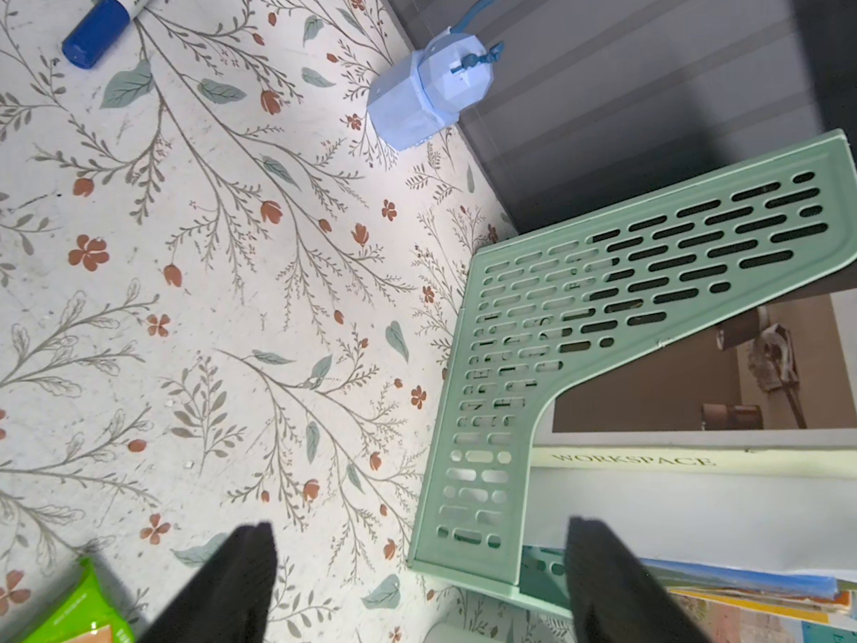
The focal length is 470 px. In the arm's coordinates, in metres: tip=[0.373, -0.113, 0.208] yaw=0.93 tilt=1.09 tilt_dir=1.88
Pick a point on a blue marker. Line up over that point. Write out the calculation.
Blue marker: pixel (117, 8)
Spot straight below the gripper: (108, 496)
Error right in the image ≈ -0.042 m
Error up in the image ≈ 0.224 m
Image right, in the arm's axes = (cos(yaw), sin(yaw)) = (cos(0.93), sin(0.93)) = (0.598, 0.802)
Image up, in the arm's axes = (-sin(yaw), cos(yaw)) = (-0.802, 0.598)
Move = error right × image right + error up × image up = -0.042 × (0.598, 0.802) + 0.224 × (-0.802, 0.598) = (-0.205, 0.100) m
Goal = tip + move = (0.373, -0.113) + (-0.205, 0.100) = (0.168, -0.013) m
Distance to move = √((-0.205)² + 0.100²) = 0.228 m
Already lined up (within 0.02 m)? 0.228 ≥ 0.02, so no
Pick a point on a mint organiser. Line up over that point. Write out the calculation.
Mint organiser: pixel (590, 291)
Spot straight below the gripper: (108, 496)
Error right in the image ≈ 0.248 m
Error up in the image ≈ 0.120 m
Image right, in the arm's axes = (cos(yaw), sin(yaw)) = (cos(0.93), sin(0.93)) = (0.598, 0.802)
Image up, in the arm's axes = (-sin(yaw), cos(yaw)) = (-0.802, 0.598)
Move = error right × image right + error up × image up = 0.248 × (0.598, 0.802) + 0.120 × (-0.802, 0.598) = (0.052, 0.271) m
Goal = tip + move = (0.373, -0.113) + (0.052, 0.271) = (0.425, 0.158) m
Distance to move = √(0.052² + 0.271²) = 0.276 m
Already lined up (within 0.02 m)? 0.276 ≥ 0.02, so no
